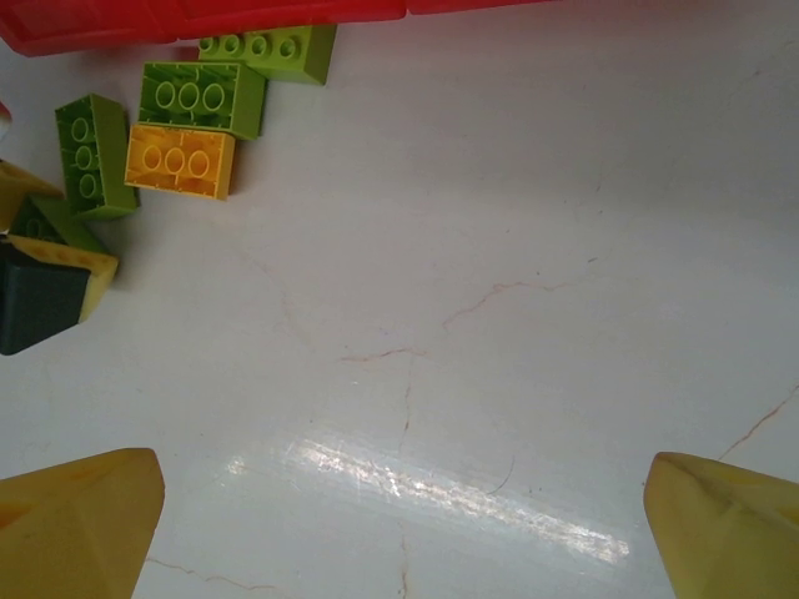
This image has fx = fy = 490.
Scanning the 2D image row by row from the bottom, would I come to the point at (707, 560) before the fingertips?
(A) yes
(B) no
A
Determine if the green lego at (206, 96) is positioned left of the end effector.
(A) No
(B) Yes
B
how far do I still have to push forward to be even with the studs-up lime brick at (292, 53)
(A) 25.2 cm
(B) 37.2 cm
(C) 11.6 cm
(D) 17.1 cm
D
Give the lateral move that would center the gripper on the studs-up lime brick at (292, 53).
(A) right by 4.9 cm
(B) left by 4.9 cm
B
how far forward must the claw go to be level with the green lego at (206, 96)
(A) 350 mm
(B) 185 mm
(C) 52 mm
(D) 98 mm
B
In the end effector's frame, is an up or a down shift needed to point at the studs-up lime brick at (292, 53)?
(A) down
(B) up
B
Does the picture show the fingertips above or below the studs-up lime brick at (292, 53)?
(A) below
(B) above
A
